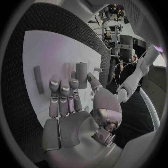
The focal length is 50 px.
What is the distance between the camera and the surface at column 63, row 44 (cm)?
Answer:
11 centimeters
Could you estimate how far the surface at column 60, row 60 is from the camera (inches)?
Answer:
4 inches
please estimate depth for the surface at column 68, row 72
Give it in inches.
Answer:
5 inches
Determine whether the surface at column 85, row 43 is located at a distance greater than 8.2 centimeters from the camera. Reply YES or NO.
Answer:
YES
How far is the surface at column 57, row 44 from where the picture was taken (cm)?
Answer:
10 centimeters
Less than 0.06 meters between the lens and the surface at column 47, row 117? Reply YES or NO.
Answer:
NO
